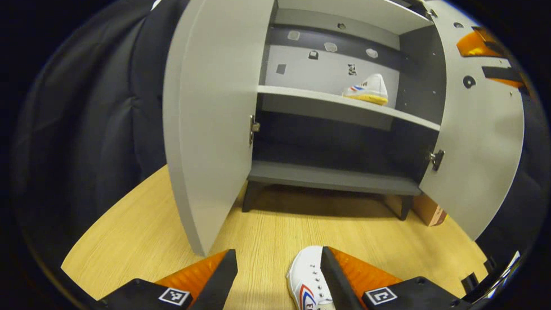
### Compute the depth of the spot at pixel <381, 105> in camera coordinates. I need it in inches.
13.9 in

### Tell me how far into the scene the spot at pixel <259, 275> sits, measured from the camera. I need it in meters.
0.246 m

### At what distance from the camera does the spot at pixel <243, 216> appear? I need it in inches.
16.0 in

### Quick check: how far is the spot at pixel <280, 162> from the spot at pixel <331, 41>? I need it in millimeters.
557 mm

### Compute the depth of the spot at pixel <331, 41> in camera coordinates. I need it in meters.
0.533 m

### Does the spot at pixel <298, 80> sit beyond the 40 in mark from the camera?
nope

